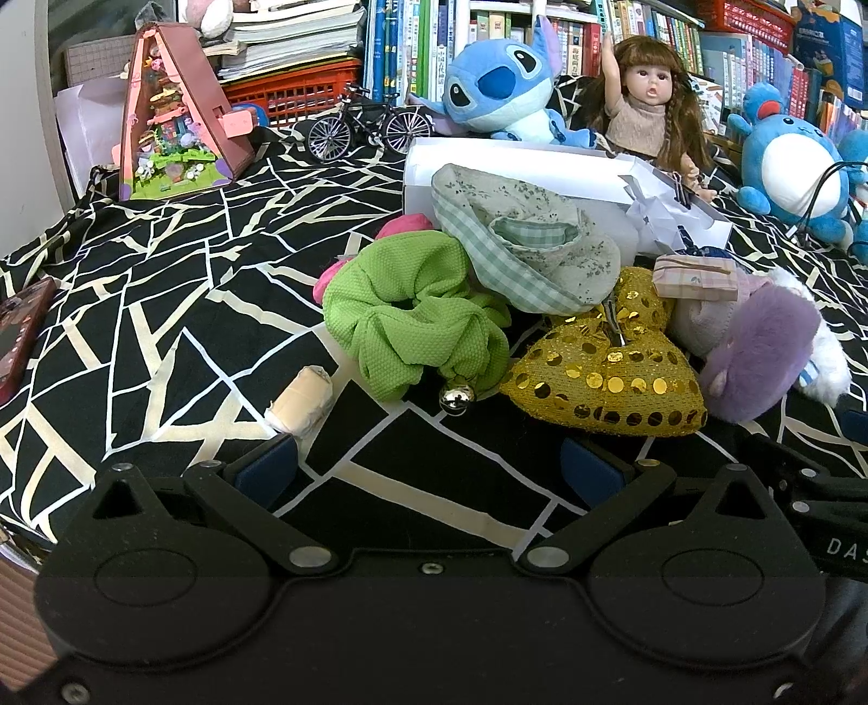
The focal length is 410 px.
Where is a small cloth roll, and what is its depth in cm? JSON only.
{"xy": [301, 402], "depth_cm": 16.0}
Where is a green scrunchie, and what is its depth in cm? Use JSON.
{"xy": [413, 320], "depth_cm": 14.8}
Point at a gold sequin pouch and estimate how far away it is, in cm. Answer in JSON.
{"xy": [608, 369], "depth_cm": 14.2}
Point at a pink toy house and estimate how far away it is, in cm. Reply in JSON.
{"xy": [174, 136], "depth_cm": 39.4}
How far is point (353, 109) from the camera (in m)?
0.487
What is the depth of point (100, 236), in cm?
33.7
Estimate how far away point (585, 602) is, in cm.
4.7
